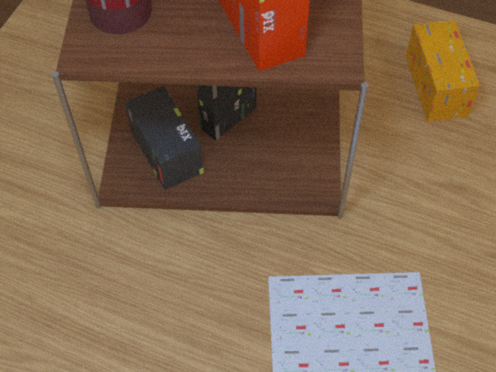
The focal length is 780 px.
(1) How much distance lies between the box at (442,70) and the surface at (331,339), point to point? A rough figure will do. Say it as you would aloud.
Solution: forty-four centimetres
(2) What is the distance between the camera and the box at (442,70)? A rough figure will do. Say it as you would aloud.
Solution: one hundred eighteen centimetres
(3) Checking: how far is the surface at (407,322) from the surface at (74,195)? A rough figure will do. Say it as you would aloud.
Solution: fifty-one centimetres
